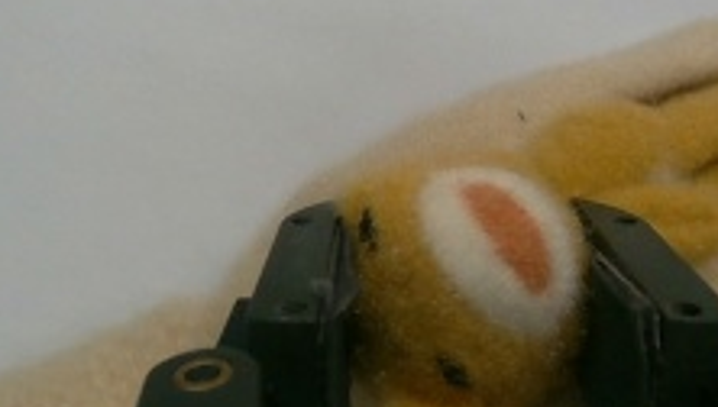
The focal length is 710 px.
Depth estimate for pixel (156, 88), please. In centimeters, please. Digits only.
16.7
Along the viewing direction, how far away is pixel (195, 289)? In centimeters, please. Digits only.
14.2
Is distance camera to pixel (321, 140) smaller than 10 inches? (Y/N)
Y
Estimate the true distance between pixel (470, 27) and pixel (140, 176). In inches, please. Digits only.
3.4
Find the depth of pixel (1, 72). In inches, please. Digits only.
6.8
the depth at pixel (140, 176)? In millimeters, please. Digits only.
155
